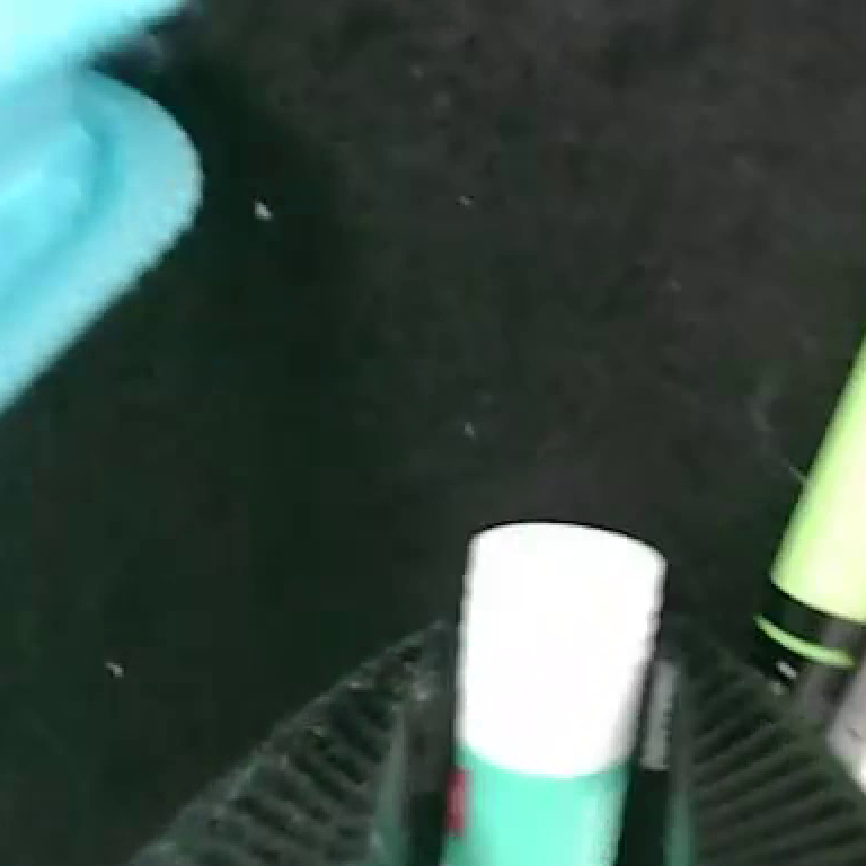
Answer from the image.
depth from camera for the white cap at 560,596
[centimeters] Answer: about 10.9 centimeters
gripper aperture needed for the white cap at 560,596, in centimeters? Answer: about 2.1 centimeters
